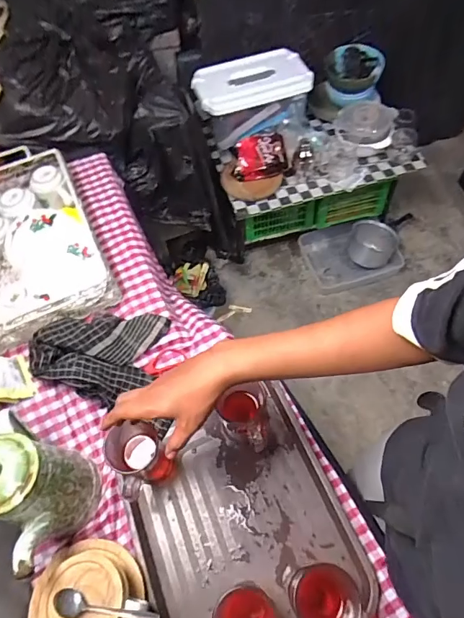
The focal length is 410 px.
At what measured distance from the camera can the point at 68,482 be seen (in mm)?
586

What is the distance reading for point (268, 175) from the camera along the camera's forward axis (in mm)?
1459

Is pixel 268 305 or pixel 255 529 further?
pixel 268 305

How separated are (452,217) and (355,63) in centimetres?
83.0

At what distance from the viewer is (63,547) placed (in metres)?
0.627

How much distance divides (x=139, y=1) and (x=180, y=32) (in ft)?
0.647

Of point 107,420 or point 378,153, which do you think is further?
point 378,153

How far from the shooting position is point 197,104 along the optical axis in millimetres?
1373

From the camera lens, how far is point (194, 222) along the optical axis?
1352 mm

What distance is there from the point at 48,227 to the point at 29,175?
0.213 metres

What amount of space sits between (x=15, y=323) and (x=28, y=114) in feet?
1.704

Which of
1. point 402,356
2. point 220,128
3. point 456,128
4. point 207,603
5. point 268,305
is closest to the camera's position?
point 402,356

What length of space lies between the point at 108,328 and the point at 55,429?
19.8 cm

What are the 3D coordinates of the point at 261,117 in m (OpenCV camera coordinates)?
(0.106, -0.700, 1.508)

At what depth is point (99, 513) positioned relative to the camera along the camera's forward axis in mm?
657

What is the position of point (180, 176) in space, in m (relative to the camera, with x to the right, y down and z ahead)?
(-0.154, -0.397, 1.234)

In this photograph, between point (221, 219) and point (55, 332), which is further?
point (221, 219)

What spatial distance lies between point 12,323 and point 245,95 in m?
1.147

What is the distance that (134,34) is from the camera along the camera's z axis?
1326 millimetres

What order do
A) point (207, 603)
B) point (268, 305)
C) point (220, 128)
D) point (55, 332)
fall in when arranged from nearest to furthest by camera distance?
point (207, 603), point (55, 332), point (220, 128), point (268, 305)

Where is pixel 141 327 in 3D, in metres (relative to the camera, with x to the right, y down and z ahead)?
(-0.167, 0.034, 0.763)

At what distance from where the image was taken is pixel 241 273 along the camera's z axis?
1.825 meters

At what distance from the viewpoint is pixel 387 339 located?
1.435 ft
